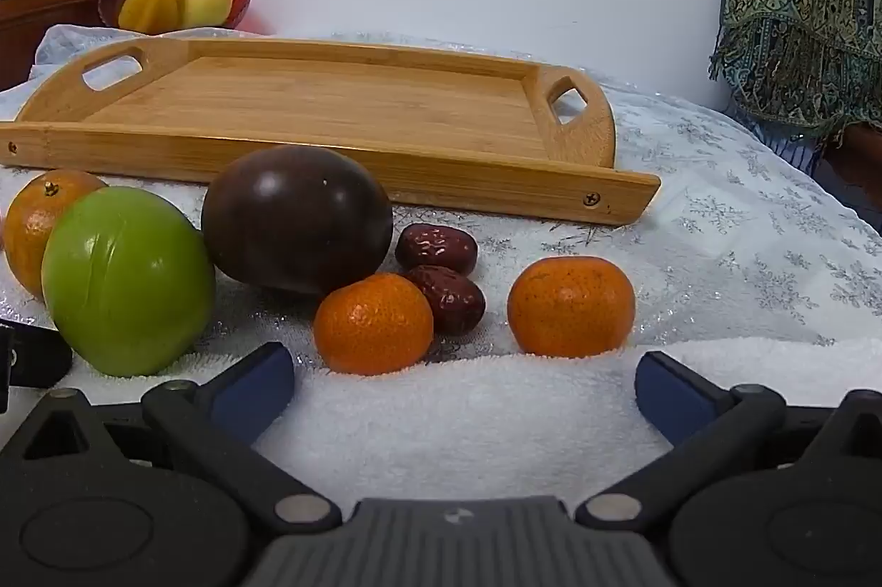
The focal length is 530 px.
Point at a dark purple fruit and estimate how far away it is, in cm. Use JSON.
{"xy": [294, 218], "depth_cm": 14.9}
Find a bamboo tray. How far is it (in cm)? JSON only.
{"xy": [464, 131], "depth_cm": 31.9}
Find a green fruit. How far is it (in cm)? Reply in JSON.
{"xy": [127, 270], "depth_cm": 12.4}
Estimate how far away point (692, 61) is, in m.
0.77
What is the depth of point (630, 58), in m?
0.78
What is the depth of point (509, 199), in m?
0.24
